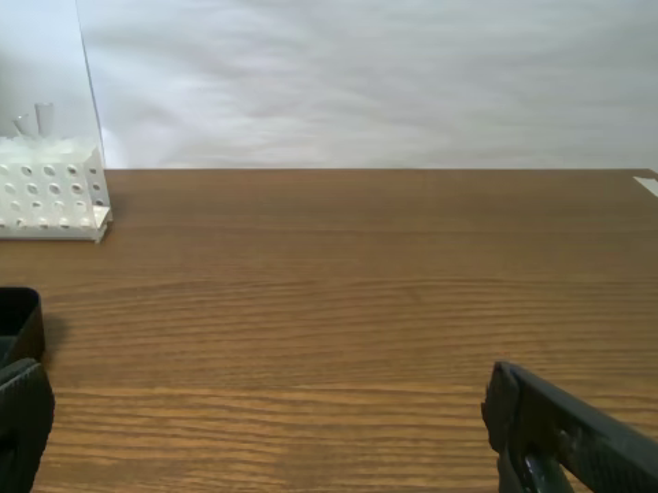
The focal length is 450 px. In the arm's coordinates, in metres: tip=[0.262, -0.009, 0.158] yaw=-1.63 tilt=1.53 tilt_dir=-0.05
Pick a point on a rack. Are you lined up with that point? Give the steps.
Rack: pixel (2, 185)
Spot straight below the gripper: below the picture
Gap right in the picture: about -0.269 m
Gap up in the picture: about 0.337 m
Picture right, in the arm's axes = (cos(yaw), sin(yaw)) = (cos(-1.63), sin(-1.63)) = (-0.059, -0.998)
Picture up, in the arm's axes = (-sin(yaw), cos(yaw)) = (0.998, -0.059)
Move = gap right * picture right + gap up * picture up = -0.269 * (-0.059, -0.998) + 0.337 * (0.998, -0.059) = (0.352, 0.249) m
Goal = tip + move = (0.262, -0.009) + (0.352, 0.249) = (0.614, 0.240) m
Distance to move = sqrt(0.352^2 + 0.249^2) = 0.431 m
Lined up (within 0.02 m)? 0.431 >= 0.02, so no
